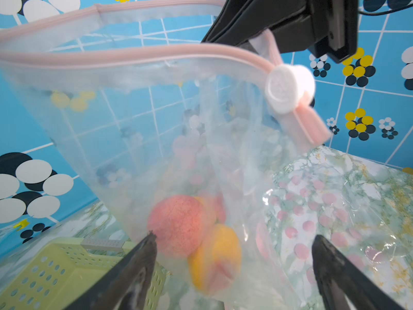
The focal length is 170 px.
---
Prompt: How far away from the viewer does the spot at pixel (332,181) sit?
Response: The depth is 43.2 centimetres.

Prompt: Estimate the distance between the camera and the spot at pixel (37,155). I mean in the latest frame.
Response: That's 46.4 centimetres.

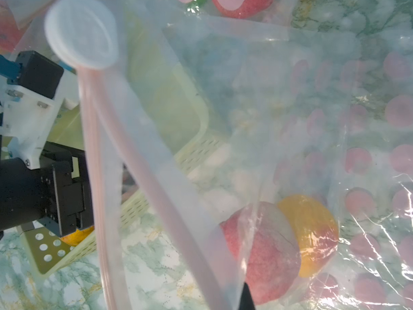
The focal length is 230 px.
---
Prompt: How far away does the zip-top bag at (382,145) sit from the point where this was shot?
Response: About 20.7 centimetres from the camera.

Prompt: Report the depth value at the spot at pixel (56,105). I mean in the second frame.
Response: The depth is 22.4 centimetres.

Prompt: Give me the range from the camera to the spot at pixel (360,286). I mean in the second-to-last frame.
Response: It's 5.8 centimetres away.

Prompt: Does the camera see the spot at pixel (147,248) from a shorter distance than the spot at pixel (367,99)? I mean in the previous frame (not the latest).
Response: yes

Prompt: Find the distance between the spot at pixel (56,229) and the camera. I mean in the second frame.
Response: The spot at pixel (56,229) sits about 22.2 centimetres away.

